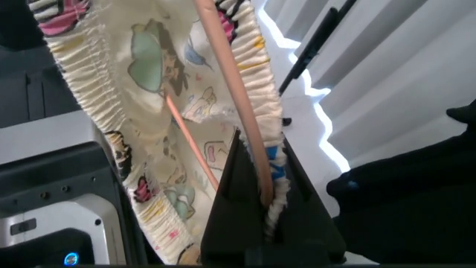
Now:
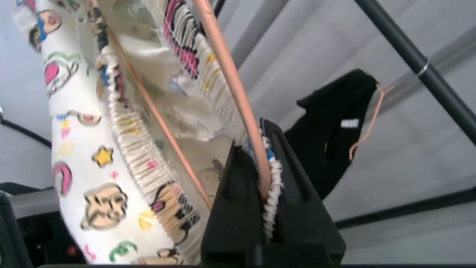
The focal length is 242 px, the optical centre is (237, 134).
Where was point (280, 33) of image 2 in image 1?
[434, 17]
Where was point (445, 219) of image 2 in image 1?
out of view
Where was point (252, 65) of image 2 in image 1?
[380, 58]
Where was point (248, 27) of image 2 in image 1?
[382, 12]
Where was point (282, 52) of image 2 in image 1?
[430, 43]
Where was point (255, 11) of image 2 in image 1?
out of view
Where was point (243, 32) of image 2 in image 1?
[374, 18]
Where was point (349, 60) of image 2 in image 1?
out of view
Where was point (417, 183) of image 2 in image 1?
out of view
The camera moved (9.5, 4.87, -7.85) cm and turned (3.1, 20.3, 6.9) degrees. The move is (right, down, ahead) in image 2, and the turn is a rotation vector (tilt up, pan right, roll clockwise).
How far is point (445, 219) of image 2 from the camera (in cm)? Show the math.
Match in image 1: out of view, so can't triangulate
Estimated depth ≈ 72.8 cm
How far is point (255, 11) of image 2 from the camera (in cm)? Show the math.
Match in image 1: out of view, so can't triangulate
Estimated depth ≈ 107.5 cm
